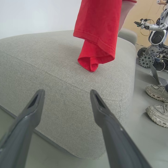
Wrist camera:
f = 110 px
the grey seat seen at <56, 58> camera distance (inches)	13.5
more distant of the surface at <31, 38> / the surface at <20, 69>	surface at <31, 38>
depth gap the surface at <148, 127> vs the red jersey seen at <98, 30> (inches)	17.0
